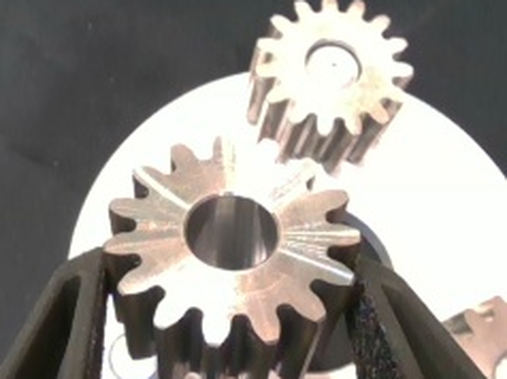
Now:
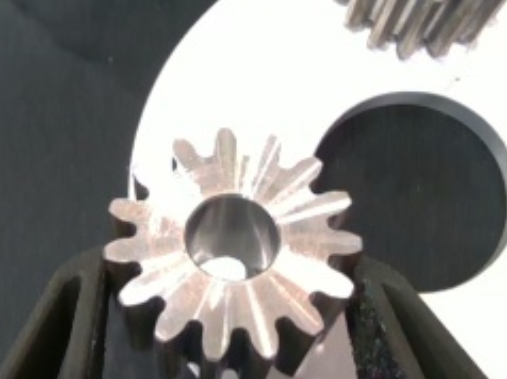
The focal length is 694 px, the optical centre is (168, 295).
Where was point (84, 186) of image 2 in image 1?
[28, 273]
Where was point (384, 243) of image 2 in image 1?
hidden
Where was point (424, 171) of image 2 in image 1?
hidden
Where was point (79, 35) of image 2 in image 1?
[30, 140]
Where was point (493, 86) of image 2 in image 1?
[376, 199]
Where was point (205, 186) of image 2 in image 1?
moved
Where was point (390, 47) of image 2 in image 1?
[292, 164]
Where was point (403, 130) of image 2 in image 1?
hidden
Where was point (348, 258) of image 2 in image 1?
on the gripper
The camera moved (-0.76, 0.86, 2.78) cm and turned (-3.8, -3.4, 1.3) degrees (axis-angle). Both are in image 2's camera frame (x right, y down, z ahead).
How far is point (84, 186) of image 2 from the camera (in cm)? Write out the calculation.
In image 1: (28, 273)
Lens distortion: small
Corrected for the turn = (28, 273) rotated by (3.8, 3.4, -1.3) degrees = (69, 230)
Shift in y = 230 − 186 = 44 px
Pixels from centre = 230 − 295 = -65 px
Depth = (focal length × move down − pixels from centre × move ahead) ÷ shift = (694 × 0.86 − (-65) × 2.78) ÷ 44 = (596.84 − (-180.7)) ÷ 44 = 777.54 ÷ 44 = 17.7 cm
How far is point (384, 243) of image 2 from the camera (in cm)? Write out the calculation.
In image 1: hidden, so can't triangulate
Estimated depth ≈ 17.0 cm
